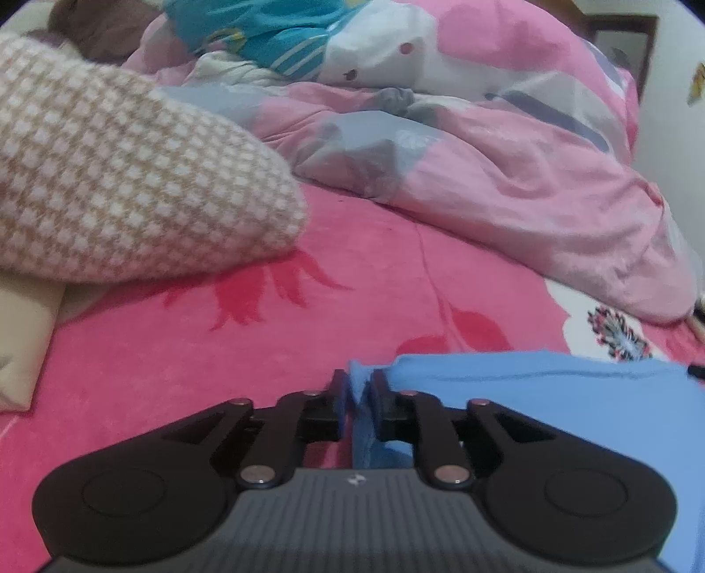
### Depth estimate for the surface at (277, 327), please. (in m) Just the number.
0.191

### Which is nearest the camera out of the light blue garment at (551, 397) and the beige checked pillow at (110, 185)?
beige checked pillow

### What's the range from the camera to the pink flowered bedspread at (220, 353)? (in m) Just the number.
0.165

